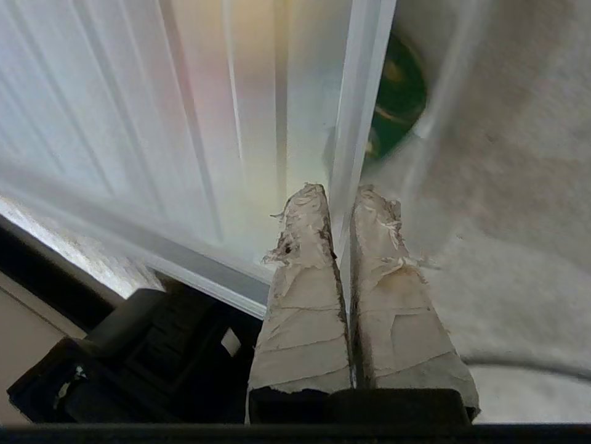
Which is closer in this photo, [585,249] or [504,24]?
[504,24]

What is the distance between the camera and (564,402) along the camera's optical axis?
296mm

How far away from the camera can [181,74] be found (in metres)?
0.226

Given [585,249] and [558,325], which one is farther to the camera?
[558,325]

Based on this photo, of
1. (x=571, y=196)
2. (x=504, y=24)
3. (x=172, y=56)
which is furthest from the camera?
(x=172, y=56)

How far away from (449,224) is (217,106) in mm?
153

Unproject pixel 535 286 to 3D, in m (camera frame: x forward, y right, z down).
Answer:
(0.233, 0.144, 0.039)

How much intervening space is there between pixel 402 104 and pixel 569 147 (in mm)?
75

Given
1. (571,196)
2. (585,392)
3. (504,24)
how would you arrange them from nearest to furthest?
(504,24) → (571,196) → (585,392)

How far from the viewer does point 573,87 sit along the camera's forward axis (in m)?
0.152

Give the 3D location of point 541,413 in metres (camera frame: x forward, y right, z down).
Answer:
(0.323, 0.205, 0.160)

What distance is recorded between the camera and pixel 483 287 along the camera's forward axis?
0.259 metres

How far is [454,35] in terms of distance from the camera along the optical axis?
163 mm

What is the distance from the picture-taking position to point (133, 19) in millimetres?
219

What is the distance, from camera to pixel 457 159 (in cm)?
20.1

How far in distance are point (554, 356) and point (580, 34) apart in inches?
8.54

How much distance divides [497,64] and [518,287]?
14.3cm

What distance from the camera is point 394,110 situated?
20.0 centimetres

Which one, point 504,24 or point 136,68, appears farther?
point 136,68

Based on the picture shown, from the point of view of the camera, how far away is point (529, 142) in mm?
176

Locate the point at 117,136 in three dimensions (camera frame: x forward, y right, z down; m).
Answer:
(0.266, -0.118, -0.057)

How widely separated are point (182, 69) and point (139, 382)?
372 mm

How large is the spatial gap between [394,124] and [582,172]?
88mm
